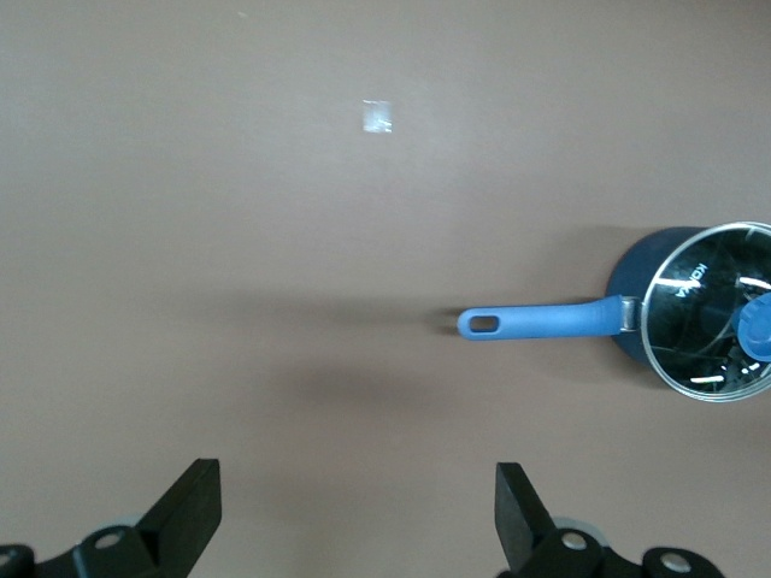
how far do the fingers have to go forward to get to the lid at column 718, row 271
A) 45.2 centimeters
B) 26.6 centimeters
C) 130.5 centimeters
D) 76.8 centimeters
B
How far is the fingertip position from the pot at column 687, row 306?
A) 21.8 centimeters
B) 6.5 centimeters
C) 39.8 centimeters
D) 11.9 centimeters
C
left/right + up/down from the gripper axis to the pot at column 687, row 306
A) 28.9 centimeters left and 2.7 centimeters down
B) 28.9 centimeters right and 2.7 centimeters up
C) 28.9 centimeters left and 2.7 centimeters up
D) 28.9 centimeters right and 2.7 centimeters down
B
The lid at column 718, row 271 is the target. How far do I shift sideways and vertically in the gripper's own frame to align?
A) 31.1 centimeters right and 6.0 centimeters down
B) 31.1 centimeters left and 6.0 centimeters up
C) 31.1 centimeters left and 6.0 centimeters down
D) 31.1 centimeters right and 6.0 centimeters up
D
